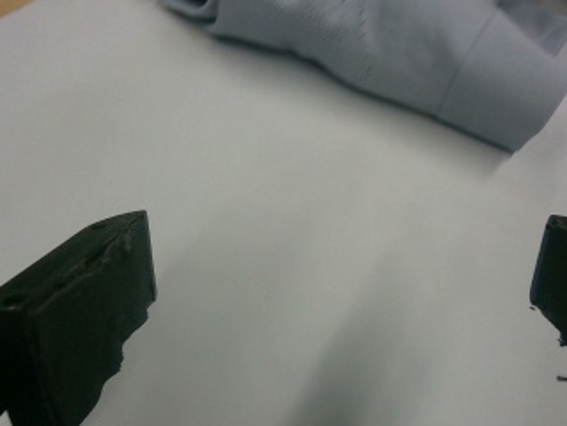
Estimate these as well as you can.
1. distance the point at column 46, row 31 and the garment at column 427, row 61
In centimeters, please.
29.3 cm
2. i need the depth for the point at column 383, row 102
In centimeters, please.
25.9 cm
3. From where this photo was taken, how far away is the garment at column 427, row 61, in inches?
8.6 in
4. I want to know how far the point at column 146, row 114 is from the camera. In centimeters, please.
25.9 cm
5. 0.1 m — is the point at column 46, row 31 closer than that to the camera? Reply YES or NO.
NO
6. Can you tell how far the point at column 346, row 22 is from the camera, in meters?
0.231 m
